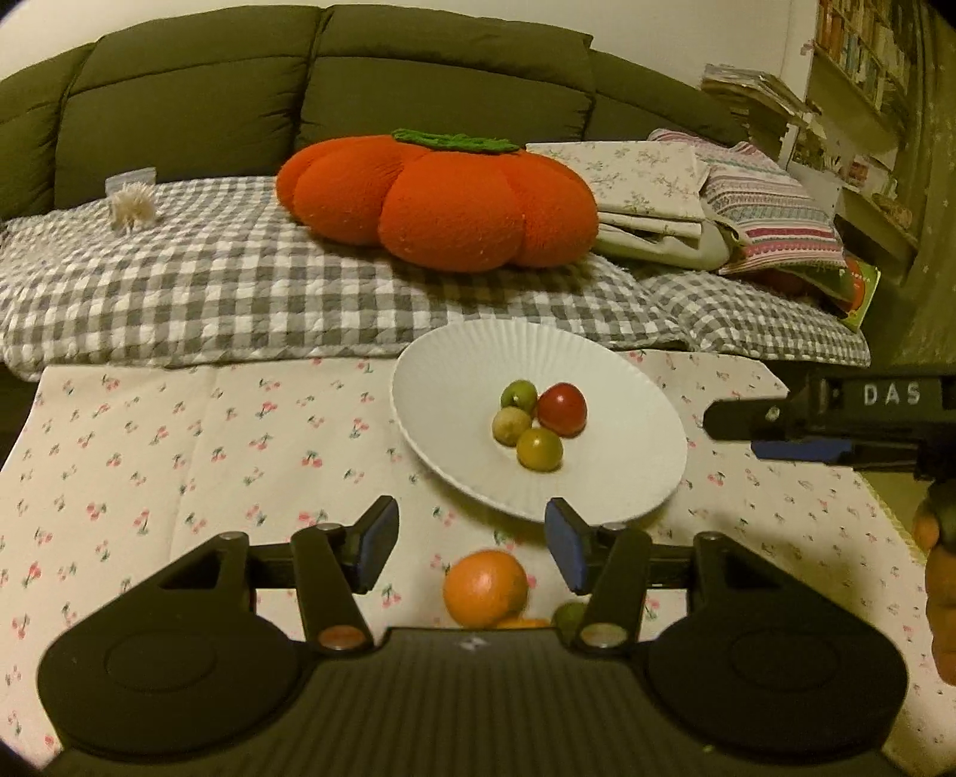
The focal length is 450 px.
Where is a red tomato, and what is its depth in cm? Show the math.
Location: (562, 408)
Endpoints: (540, 396), (586, 420)
Size in the image = sqrt((586 - 540)**2 + (420 - 396)**2) = 52 px
Physical size ~ 3.8 cm
Distance = focal length * physical size / size in the image = 450 * 3.8 / 52 = 32.9 cm
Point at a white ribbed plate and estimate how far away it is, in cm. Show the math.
Location: (625, 462)
Endpoints: (393, 374), (683, 471)
Size in the image = sqrt((683 - 393)**2 + (471 - 374)**2) = 306 px
Physical size ~ 20.1 cm
Distance = focal length * physical size / size in the image = 450 * 20.1 / 306 = 29.6 cm
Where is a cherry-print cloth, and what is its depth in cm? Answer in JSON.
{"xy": [127, 468], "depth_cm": 23.1}
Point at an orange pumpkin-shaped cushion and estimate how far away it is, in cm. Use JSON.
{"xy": [456, 203], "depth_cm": 34.5}
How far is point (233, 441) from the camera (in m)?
0.27
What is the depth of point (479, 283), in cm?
41.5
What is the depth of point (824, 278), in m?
0.60
